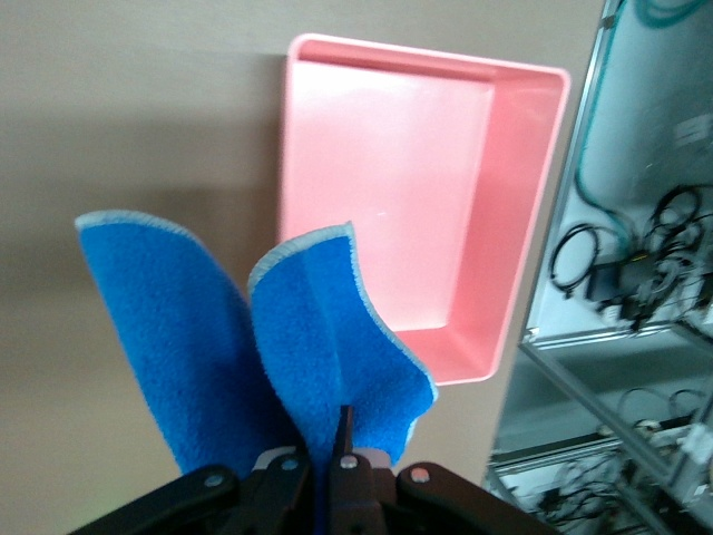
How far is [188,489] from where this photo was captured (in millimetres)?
105

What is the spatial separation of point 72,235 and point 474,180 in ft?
1.360

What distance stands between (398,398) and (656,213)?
1578 millimetres

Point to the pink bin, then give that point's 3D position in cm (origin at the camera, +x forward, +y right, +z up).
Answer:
[446, 190], at (49.0, 9.9, 9.0)

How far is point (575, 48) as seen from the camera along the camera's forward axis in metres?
0.467

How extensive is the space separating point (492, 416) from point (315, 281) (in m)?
0.600

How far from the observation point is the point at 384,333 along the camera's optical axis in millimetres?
173

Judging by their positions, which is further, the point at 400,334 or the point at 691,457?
the point at 691,457

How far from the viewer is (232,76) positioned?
382 mm

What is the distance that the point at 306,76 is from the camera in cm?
40.0

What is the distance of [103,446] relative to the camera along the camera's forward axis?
19.30 inches

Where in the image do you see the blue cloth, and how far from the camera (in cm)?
(280, 347), 13.9 cm

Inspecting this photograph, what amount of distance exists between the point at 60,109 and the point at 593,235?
55.75 inches

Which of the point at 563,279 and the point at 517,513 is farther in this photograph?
the point at 563,279

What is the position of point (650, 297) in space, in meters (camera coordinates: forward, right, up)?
(1.506, 1.025, -0.098)

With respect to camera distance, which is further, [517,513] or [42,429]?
[42,429]

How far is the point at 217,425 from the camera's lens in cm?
14.6

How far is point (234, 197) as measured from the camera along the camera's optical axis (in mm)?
423

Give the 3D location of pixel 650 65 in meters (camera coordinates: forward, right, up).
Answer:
(1.191, 0.812, 0.569)
